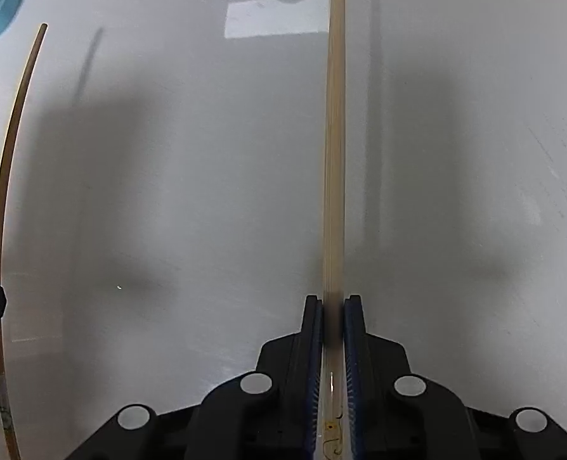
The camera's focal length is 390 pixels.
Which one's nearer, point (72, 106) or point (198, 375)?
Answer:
Point (198, 375).
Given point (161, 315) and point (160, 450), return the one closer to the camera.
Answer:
Point (160, 450).
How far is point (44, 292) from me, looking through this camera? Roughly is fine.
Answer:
0.19 m.
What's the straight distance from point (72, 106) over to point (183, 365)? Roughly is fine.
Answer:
0.16 m.
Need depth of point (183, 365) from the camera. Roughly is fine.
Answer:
0.17 m.
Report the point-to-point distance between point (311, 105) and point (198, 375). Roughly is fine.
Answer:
0.14 m.
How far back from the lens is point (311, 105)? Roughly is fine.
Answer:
0.18 m.
